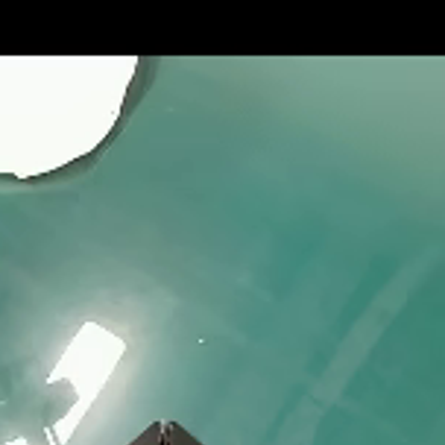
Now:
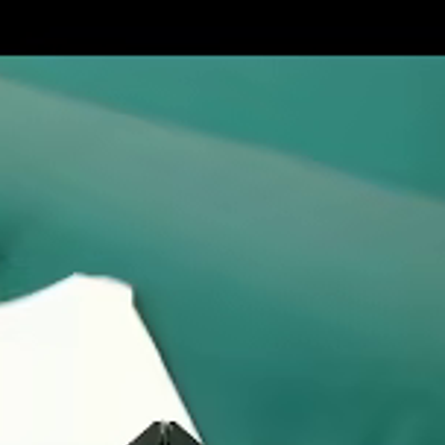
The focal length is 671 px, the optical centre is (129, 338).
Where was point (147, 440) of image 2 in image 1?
on the gripper
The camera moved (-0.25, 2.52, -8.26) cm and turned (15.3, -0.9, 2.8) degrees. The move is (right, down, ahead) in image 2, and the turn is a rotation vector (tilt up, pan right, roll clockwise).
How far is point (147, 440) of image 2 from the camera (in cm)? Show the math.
In image 1: it moves with the camera, so can't triangulate
Depth by eye: about 15.3 cm
